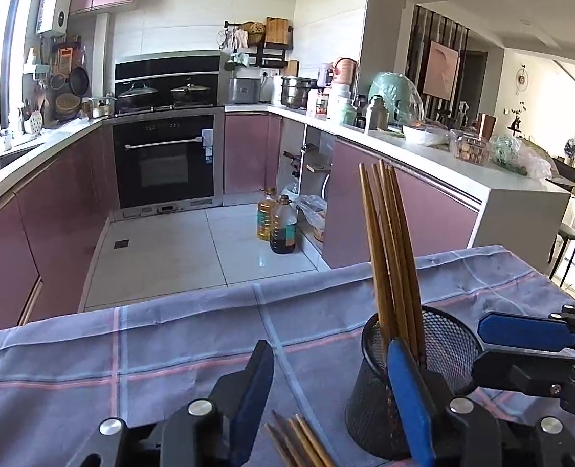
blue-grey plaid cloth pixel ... <71, 371>
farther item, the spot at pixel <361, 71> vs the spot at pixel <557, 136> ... the spot at pixel <557, 136>
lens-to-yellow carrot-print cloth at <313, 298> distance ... not visible
